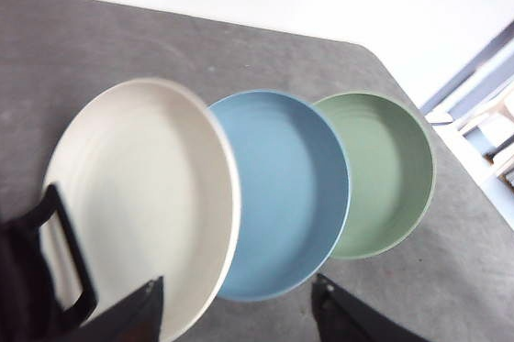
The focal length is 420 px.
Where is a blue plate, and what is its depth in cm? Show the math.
Location: (285, 147)
Endpoints: (277, 92), (286, 291)
Span in pixels = √((286 − 277)² + (291 − 92)²) = 199 px
Physical span ≈ 18.2 cm
Depth = focal length × physical span ÷ span in pixels = 420 × 18.2 ÷ 199 = 38.4 cm
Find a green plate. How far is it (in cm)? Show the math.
Location: (385, 144)
Endpoints: (370, 94), (387, 249)
Span in pixels = √((387 − 370)² + (249 − 94)²) = 156 px
Physical span ≈ 17.8 cm
Depth = focal length × physical span ÷ span in pixels = 420 × 17.8 ÷ 156 = 47.9 cm
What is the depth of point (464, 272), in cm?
68.6
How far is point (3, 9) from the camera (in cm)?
52.2
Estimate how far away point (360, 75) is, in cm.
92.8
